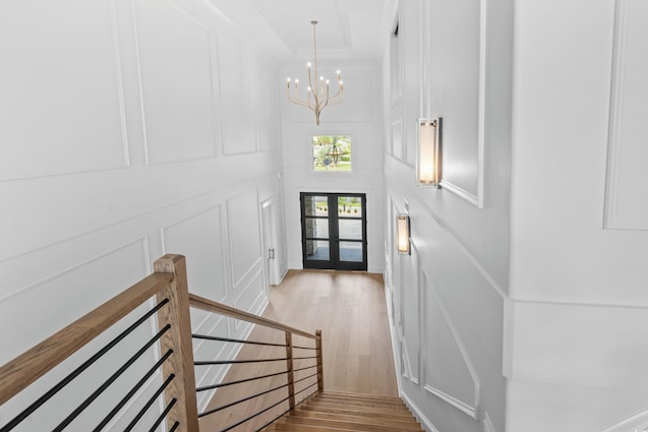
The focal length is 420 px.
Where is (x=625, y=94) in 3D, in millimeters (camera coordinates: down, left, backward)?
(-316, -779, -1081)

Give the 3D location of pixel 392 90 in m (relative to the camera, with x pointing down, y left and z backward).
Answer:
(-1.68, -0.92, -5.61)

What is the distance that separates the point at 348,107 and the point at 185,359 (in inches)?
321

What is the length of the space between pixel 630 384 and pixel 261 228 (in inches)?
264

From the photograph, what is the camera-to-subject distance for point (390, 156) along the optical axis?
6.21 metres

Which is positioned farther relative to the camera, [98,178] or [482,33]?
[98,178]

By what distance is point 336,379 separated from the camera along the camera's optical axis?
5.70 meters

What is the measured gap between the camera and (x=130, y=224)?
348 cm

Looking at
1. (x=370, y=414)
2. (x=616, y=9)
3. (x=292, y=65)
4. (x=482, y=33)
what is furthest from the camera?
(x=292, y=65)

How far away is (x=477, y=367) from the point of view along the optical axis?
1.66 m

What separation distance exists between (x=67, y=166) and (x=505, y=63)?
2.73 meters

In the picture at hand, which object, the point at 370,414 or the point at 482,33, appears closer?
the point at 482,33

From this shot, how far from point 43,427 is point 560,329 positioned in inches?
117

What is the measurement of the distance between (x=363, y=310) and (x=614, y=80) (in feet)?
23.1

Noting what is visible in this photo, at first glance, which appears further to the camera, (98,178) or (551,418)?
(98,178)

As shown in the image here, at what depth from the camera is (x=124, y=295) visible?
1.38 meters

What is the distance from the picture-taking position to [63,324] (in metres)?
2.73

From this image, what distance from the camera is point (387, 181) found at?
24.2ft

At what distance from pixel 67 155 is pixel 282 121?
687 centimetres

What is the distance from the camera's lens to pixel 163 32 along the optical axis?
4096mm

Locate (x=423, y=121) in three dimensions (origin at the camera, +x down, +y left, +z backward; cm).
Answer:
(-51, -53, -223)

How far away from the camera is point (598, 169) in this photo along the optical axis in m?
1.13

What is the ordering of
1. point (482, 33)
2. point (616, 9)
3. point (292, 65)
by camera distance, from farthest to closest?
point (292, 65) → point (482, 33) → point (616, 9)
